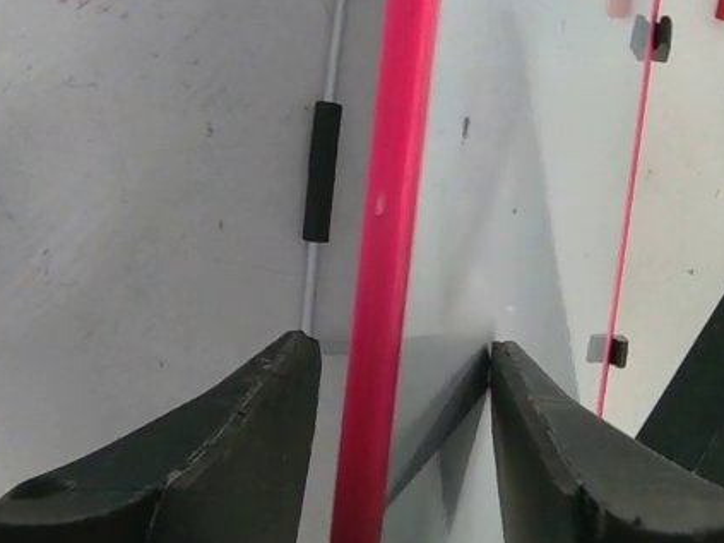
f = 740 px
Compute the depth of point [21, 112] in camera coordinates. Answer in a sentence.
It's about 23.2 centimeters away.
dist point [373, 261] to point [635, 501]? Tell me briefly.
About 4.4 centimeters apart.
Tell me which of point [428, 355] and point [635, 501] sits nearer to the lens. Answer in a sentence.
That would be point [635, 501].
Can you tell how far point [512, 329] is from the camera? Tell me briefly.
Somewhere near 14.1 centimeters.
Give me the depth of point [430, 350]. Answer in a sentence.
Point [430, 350] sits about 11.1 centimeters away.
